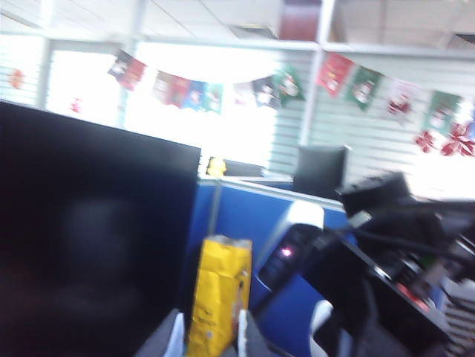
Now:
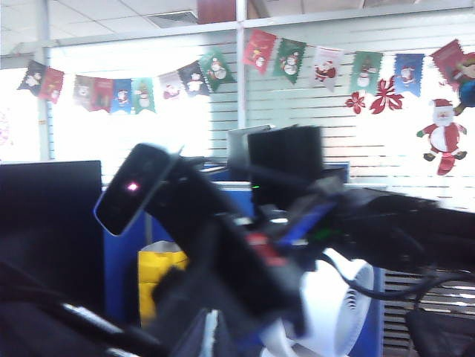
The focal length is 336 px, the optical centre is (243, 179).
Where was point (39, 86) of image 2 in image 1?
[124, 75]
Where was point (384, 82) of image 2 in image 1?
[460, 126]
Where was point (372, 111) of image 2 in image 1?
[442, 153]
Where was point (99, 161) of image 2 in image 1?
[199, 149]
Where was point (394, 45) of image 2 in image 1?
[473, 91]
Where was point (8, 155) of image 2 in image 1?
hidden
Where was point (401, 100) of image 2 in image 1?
[472, 147]
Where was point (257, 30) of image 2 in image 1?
[335, 54]
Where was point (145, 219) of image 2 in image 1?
[212, 212]
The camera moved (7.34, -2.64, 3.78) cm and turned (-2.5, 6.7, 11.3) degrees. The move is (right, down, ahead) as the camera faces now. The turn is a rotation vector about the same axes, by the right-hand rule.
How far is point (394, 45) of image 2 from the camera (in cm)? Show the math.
Match in image 1: (473, 91)
Lens distortion: small
With the camera's turn undone = (473, 91) rotated by (2.5, -6.7, -11.3) degrees = (401, 44)
Disparity in x = 401 - 394 = 7 px, too small to triangulate
Estimated depth ~ 184.3 cm
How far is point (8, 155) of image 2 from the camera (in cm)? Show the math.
Match in image 1: hidden, so can't triangulate
Estimated depth ~ 242.6 cm
